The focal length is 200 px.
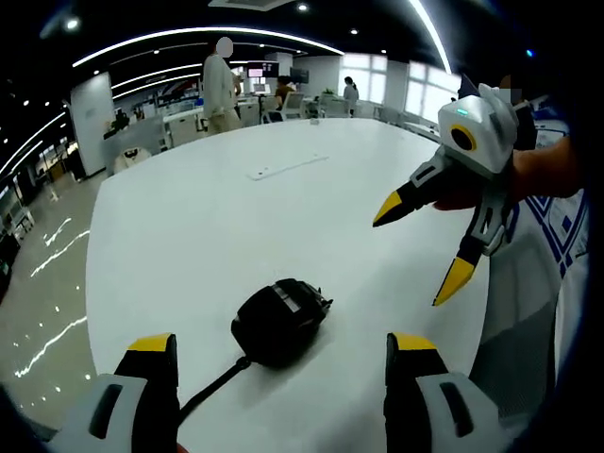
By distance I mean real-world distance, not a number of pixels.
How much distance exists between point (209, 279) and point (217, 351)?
10.4 cm

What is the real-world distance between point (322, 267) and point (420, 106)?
18.828 feet

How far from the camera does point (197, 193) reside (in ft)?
1.40

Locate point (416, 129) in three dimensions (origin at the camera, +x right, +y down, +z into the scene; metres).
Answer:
(2.185, -1.902, 2.553)

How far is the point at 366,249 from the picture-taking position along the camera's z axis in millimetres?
317

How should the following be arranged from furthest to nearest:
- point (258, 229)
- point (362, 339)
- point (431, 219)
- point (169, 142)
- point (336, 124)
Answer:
point (169, 142) > point (336, 124) > point (431, 219) > point (258, 229) > point (362, 339)

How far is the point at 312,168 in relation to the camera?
21.61 inches

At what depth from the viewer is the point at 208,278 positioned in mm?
262

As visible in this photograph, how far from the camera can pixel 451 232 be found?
37.1 cm

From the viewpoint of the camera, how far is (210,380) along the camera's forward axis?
163 millimetres

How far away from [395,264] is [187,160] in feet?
2.26

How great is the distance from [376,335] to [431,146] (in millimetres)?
1685

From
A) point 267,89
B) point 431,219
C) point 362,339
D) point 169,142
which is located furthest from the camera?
point 267,89

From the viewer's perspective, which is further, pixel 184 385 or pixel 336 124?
pixel 336 124

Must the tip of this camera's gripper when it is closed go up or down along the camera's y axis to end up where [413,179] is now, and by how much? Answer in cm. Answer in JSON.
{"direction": "up", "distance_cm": 12.9}

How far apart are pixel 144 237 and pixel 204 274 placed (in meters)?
0.17

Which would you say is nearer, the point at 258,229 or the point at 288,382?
the point at 288,382

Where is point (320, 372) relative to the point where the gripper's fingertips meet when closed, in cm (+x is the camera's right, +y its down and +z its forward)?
(2.9, 8.4, 6.4)

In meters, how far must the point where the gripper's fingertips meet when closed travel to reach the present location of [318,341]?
0.11

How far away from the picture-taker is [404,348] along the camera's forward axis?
0.257 feet

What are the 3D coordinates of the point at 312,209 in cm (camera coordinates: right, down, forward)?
(4.5, -6.1, 39.4)

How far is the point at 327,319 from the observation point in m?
0.23

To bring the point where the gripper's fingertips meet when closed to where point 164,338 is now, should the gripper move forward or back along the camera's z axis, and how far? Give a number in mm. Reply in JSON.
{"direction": "back", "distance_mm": 41}

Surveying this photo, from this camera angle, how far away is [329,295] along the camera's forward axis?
0.25 meters

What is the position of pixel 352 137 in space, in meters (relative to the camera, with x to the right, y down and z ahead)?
(0.327, -0.538, 0.916)

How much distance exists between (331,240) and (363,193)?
20.1cm
